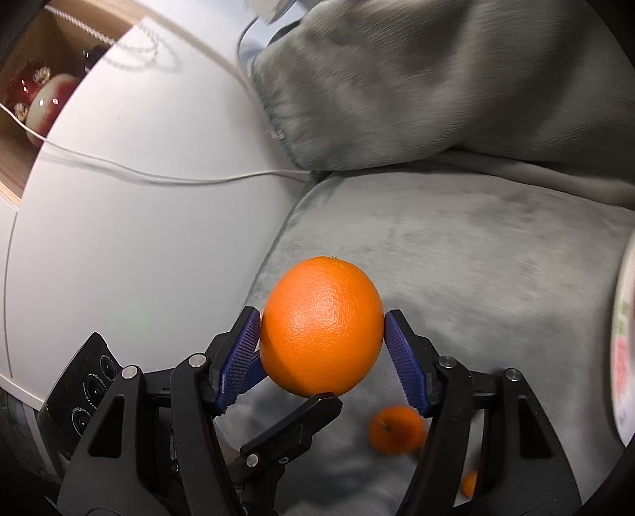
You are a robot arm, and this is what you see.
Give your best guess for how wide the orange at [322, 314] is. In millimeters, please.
57 millimeters
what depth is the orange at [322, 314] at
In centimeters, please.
9.9 centimeters
